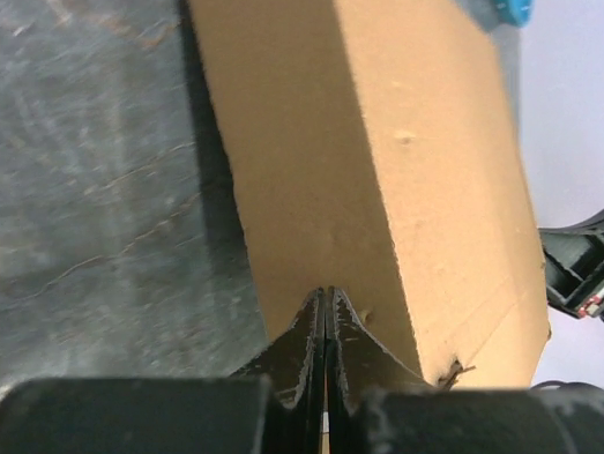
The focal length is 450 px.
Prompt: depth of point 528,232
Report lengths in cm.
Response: Maybe 32.0cm.

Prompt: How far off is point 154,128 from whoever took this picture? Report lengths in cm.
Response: Approximately 17.8cm.

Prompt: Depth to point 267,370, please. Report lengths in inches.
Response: Its depth is about 3.3in.

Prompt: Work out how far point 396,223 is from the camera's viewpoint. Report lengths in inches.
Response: I'd estimate 5.8in.

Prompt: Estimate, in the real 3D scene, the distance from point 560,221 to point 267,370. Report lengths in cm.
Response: 76.0cm or so.

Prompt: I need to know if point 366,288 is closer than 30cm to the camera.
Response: Yep.

